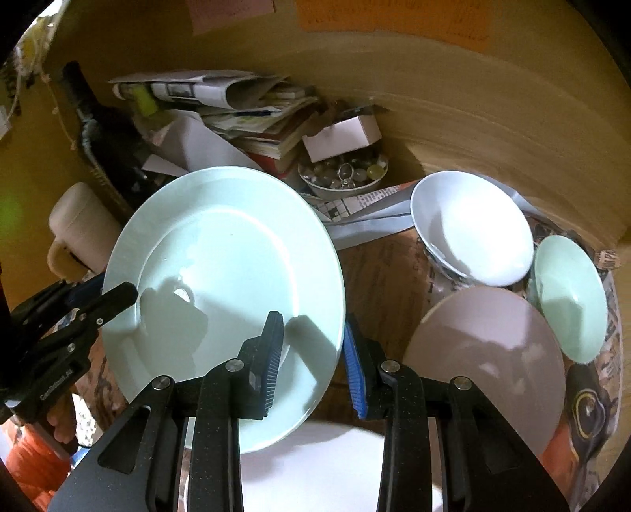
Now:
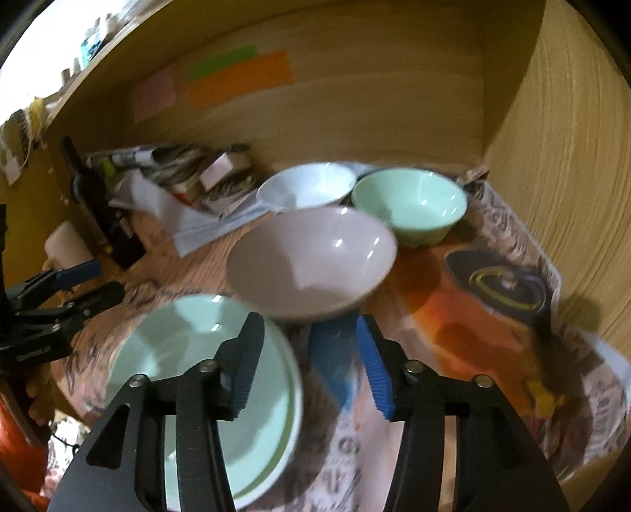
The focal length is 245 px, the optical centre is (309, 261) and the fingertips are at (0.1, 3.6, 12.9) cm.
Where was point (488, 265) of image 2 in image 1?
[587, 387]
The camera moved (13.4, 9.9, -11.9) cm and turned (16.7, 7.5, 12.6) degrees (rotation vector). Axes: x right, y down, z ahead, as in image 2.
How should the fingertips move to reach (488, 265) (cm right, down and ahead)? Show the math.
Match in image 1: (587, 387)
Lens distortion: too large to triangulate
Estimated depth ≈ 22.6 cm
Right of the camera ≈ 20.7 cm
Down from the camera ≈ 0.5 cm
From the fingertips = (right, down, depth) − fingertips = (20.7, 0.5, 22.6) − (0.1, 3.6, 12.9) = (20.6, -3.1, 9.7) cm
Is that point where the fingertips would close? no
